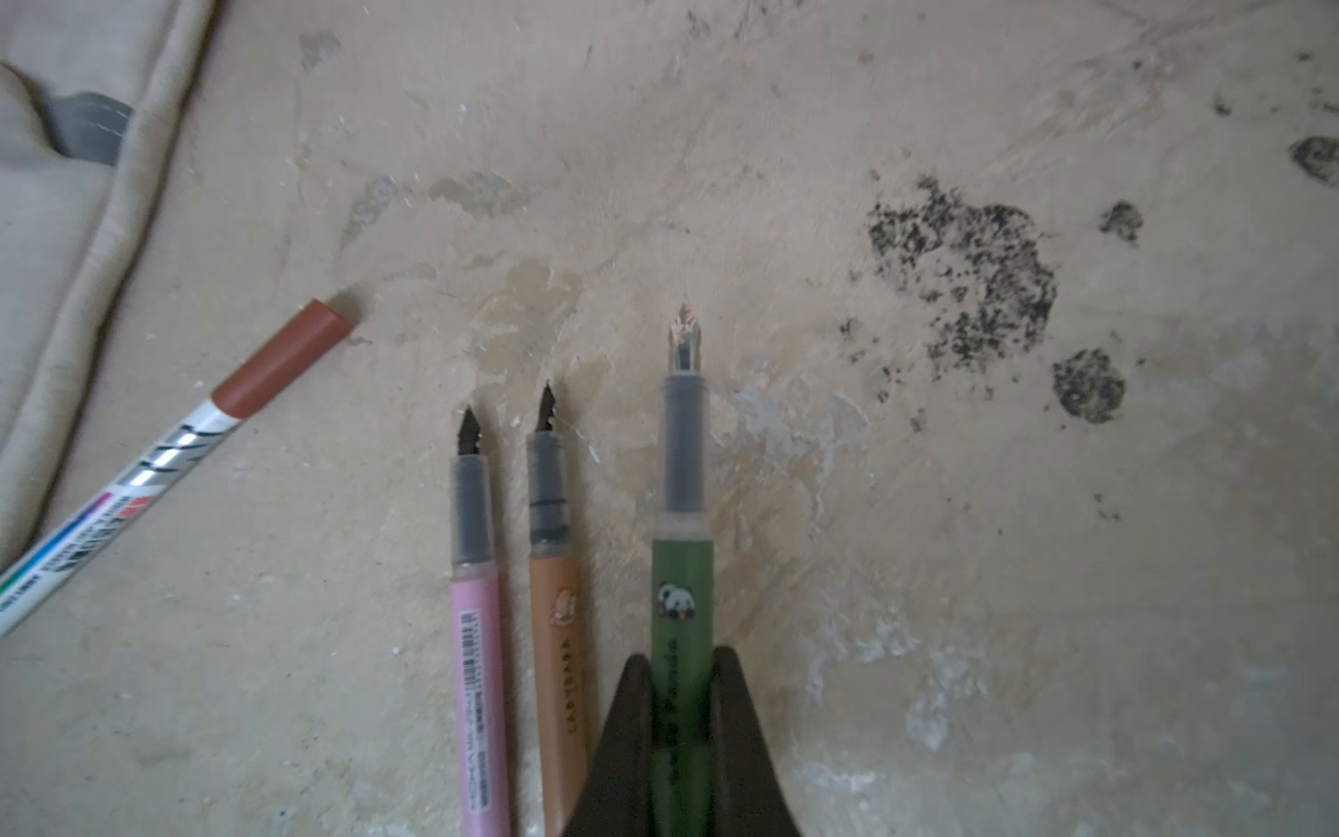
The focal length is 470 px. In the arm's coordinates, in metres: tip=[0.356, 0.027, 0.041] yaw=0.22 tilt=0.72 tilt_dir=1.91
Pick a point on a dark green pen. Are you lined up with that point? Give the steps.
Dark green pen: at (690, 675)
Where the gripper would land if it went straight down: (662, 684)
Offset right in the picture ~ 0.006 m
Offset up in the picture ~ 0.006 m
Picture right, in the arm's axes = (cos(yaw), sin(yaw)) = (cos(0.22), sin(0.22)) = (0.976, 0.218)
Picture up, in the arm's axes = (-sin(yaw), cos(yaw)) = (-0.218, 0.976)
Move = offset right * picture right + offset up * picture up = 0.006 * (0.976, 0.218) + 0.006 * (-0.218, 0.976) = (0.005, 0.007) m
Target = tip + move = (0.356, 0.027) + (0.005, 0.007) = (0.361, 0.034) m
Distance to move = sqrt(0.005**2 + 0.007**2) = 0.009 m
Lined up (within 0.02 m)? 0.009 < 0.02, so yes
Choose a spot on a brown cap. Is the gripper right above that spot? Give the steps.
Brown cap: at (309, 335)
Where the gripper would land if it went straight down: (662, 684)
Offset right in the picture ~ -0.107 m
Offset up in the picture ~ 0.082 m
Picture right, in the arm's axes = (cos(yaw), sin(yaw)) = (cos(0.22), sin(0.22)) = (0.976, 0.218)
Picture up, in the arm's axes = (-sin(yaw), cos(yaw)) = (-0.218, 0.976)
Move = offset right * picture right + offset up * picture up = -0.107 * (0.976, 0.218) + 0.082 * (-0.218, 0.976) = (-0.122, 0.057) m
Target = tip + move = (0.356, 0.027) + (-0.122, 0.057) = (0.234, 0.084) m
Distance to move = sqrt((-0.122)**2 + 0.057**2) = 0.135 m
Lined up (within 0.02 m)? 0.135 >= 0.02, so no
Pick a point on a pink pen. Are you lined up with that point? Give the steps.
Pink pen: at (476, 602)
Where the gripper would land if it went straight down: (662, 684)
Offset right in the picture ~ -0.049 m
Offset up in the picture ~ 0.013 m
Picture right, in the arm's axes = (cos(yaw), sin(yaw)) = (cos(0.22), sin(0.22)) = (0.976, 0.218)
Picture up, in the arm's axes = (-sin(yaw), cos(yaw)) = (-0.218, 0.976)
Move = offset right * picture right + offset up * picture up = -0.049 * (0.976, 0.218) + 0.013 * (-0.218, 0.976) = (-0.051, 0.002) m
Target = tip + move = (0.356, 0.027) + (-0.051, 0.002) = (0.305, 0.029) m
Distance to move = sqrt((-0.051)**2 + 0.002**2) = 0.051 m
Lined up (within 0.02 m)? 0.051 >= 0.02, so no
